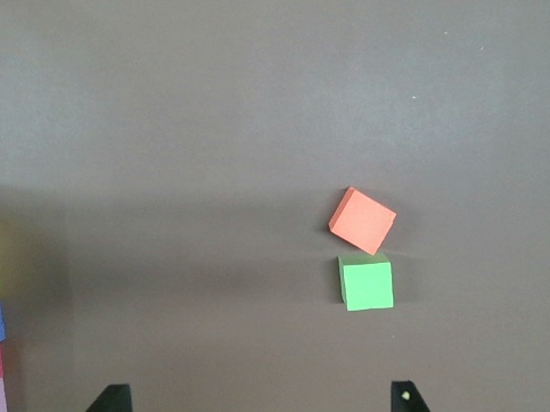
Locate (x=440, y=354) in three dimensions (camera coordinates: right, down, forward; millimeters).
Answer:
(234, 210, 603)

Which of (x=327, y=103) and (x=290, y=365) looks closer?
(x=327, y=103)

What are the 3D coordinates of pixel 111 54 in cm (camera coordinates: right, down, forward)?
(-21.4, -19.8, 59.1)

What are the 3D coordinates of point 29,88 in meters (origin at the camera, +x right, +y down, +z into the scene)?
(-0.328, -0.157, 0.606)

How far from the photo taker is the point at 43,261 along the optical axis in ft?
2.08

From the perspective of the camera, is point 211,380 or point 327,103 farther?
point 211,380

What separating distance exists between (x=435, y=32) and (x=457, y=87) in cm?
7.3

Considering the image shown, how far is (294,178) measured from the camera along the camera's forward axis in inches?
23.26

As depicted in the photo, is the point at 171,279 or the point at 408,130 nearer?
the point at 408,130

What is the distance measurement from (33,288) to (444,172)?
599 millimetres

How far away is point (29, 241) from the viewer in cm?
63.3

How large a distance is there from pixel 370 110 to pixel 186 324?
1.282 feet

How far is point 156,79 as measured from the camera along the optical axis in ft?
1.94

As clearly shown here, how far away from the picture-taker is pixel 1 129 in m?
0.62

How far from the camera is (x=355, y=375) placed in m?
0.62

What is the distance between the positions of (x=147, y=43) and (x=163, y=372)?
45.9 centimetres

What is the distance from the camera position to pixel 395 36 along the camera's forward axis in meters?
0.56

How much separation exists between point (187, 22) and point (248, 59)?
0.09 m

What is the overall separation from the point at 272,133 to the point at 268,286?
0.684 ft

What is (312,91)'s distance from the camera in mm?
575

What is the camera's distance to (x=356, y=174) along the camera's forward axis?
1.914 feet
